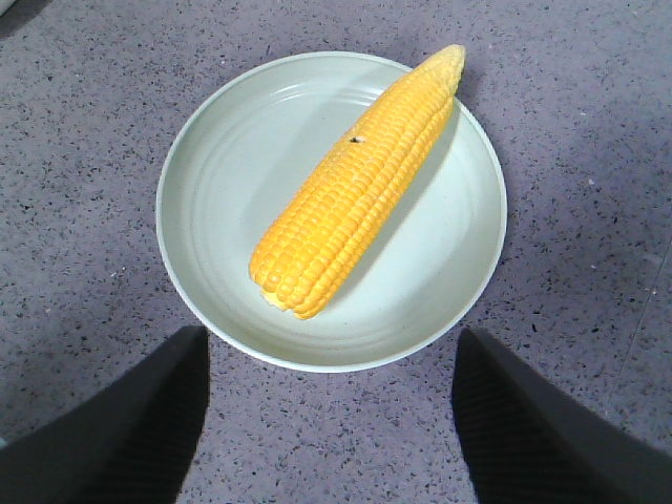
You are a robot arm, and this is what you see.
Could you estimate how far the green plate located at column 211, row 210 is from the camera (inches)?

12.2 inches.

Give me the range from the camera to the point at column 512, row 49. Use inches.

14.2 inches.

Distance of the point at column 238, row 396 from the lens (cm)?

27.6 centimeters.

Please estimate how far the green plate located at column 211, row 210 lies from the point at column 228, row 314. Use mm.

68 millimeters.

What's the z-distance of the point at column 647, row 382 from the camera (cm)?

28.1 centimeters.

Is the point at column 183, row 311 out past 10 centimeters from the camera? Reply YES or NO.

YES.

